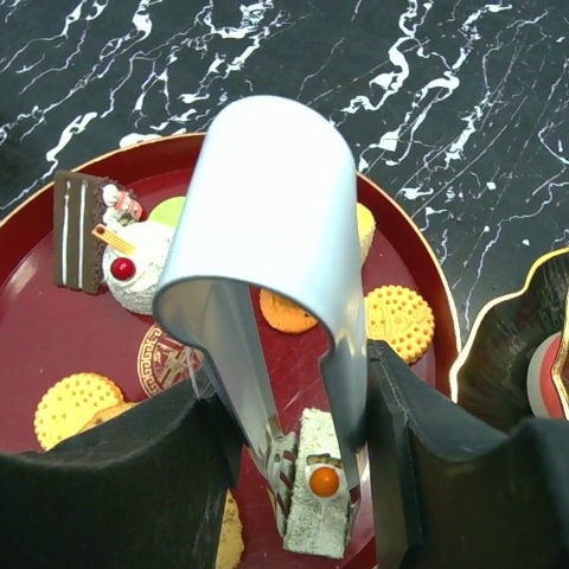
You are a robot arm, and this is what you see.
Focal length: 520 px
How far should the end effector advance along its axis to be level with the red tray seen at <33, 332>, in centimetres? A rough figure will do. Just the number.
10

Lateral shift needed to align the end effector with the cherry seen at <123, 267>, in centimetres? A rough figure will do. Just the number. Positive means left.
11

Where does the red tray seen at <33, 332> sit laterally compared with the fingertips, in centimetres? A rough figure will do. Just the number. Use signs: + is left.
17

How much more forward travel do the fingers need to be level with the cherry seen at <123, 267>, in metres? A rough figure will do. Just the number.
0.11

